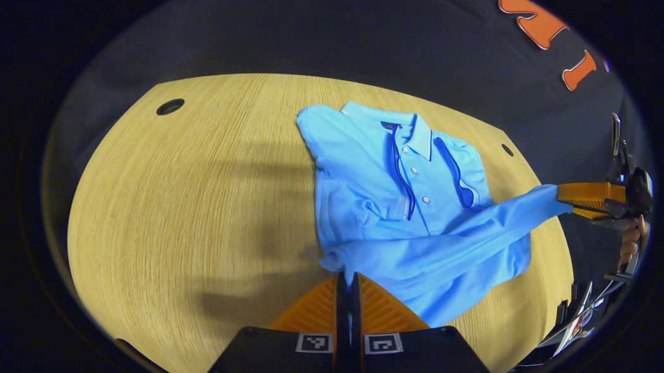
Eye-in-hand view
what's the real distance pixel (428,152) to pixel (315,112)

Estimated: 19.2 centimeters.

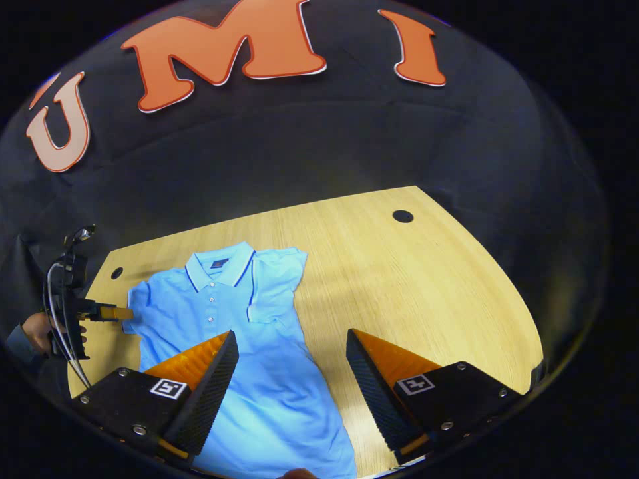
what's the real distance pixel (302,223) to pixel (346,92)

Estimated: 35.9 centimeters.

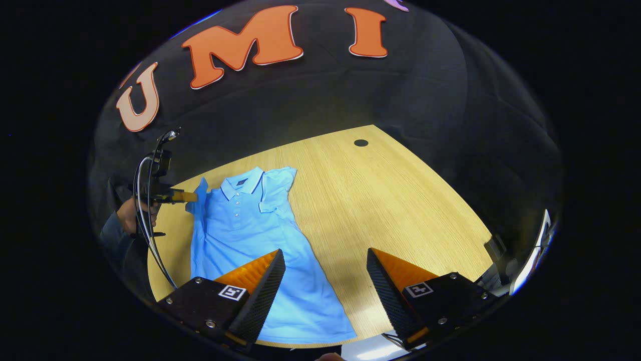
what's the real distance pixel (290,123) to pixel (265,106)

Estimated: 12.7 centimeters.

